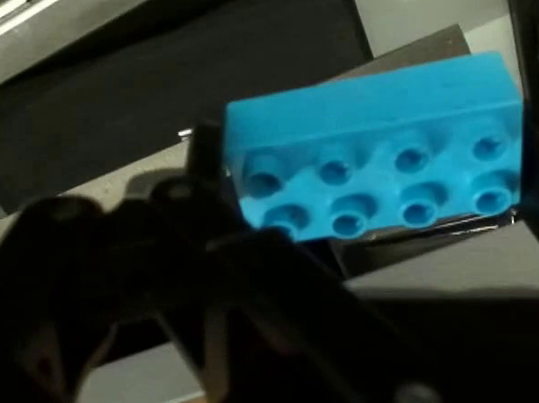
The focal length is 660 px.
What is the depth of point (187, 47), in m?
0.31
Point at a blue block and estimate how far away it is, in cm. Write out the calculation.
Position in the image: (376, 151)
Opposite edges: (363, 78), (390, 226)
Apparent span = √((390 - 363)² + (226 - 78)²) = 150 px
True span ≈ 3.7 cm
Depth = focal length · true span / apparent span = 660 · 3.7 / 150 = 16.3 cm
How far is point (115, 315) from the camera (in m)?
0.12
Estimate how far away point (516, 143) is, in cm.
15.0
